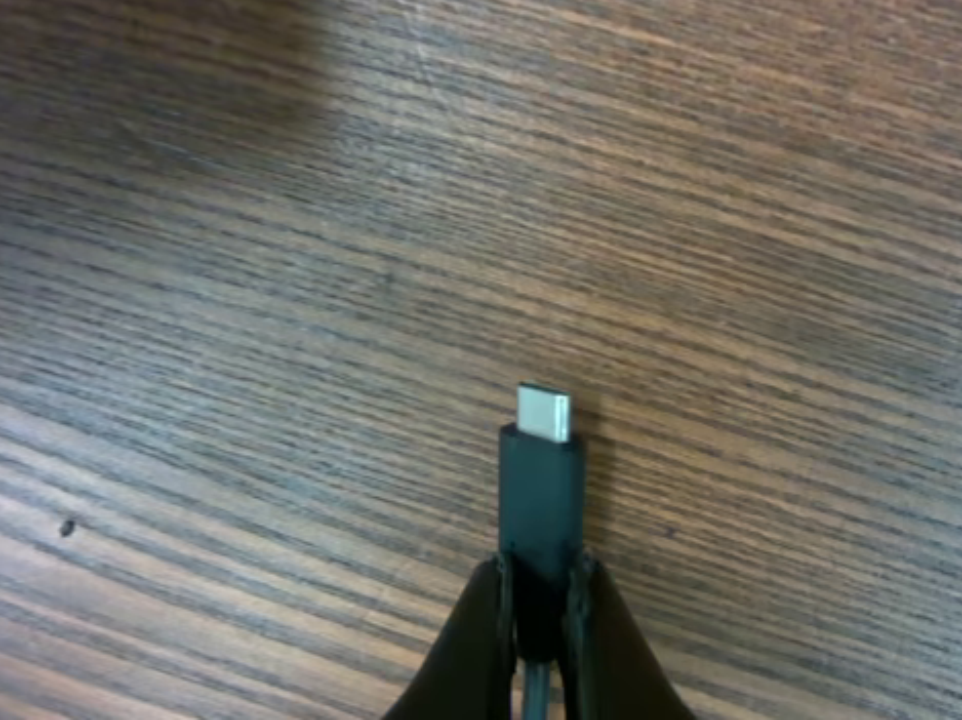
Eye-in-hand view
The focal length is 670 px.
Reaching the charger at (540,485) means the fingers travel 0 mm left, 17 mm up and 3 mm forward.
